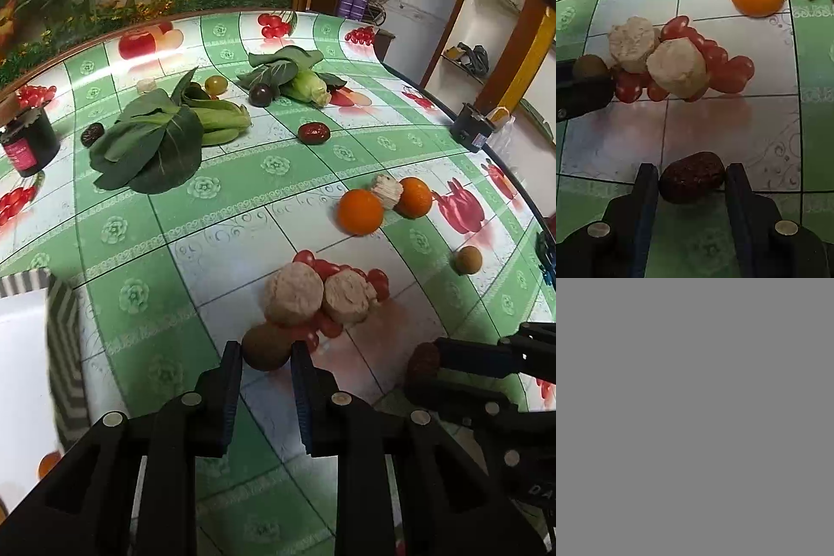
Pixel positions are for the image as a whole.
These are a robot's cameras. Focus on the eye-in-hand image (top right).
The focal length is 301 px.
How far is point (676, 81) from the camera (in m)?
0.14
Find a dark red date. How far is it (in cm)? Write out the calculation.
Position in the image: (692, 177)
Endpoints: (683, 158), (700, 199)
Span in pixels = sqrt((700 - 683)^2 + (199 - 158)^2) = 44 px
Actual span ≈ 1.8 cm
Depth = focal length * actual span / span in pixels = 301 * 1.8 / 44 = 12.3 cm
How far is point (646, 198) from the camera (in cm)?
9.4
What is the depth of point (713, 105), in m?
0.15
